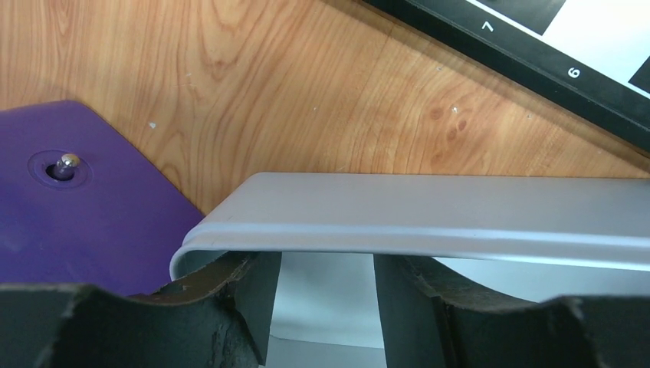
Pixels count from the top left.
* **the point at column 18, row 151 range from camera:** 12.2 centimeters
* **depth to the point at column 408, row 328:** 8.4 centimeters
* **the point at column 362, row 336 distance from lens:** 17.8 centimeters
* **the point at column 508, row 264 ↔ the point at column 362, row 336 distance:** 8.3 centimeters
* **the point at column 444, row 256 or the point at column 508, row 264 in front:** the point at column 444, row 256
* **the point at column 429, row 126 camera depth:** 13.5 centimeters
